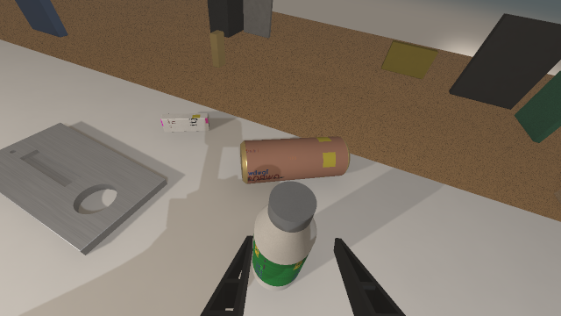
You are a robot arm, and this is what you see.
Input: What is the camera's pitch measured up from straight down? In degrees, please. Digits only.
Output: 45
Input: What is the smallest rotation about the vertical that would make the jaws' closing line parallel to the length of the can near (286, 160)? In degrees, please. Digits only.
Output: 12
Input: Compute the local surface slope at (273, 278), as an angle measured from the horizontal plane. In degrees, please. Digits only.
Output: 90
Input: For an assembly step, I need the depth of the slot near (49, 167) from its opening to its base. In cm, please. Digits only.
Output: 0.4
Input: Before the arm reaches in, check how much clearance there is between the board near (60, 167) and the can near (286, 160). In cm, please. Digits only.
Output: 8.9
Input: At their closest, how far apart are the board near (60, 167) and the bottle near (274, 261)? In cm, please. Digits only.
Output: 13.6
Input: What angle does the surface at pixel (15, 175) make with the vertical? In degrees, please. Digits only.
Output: 90
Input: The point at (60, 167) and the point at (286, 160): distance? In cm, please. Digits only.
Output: 26.8
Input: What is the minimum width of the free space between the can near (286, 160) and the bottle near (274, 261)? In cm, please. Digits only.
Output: 6.5
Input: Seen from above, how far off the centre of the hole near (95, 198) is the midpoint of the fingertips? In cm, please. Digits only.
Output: 21.0
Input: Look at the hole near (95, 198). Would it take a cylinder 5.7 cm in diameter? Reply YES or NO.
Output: NO
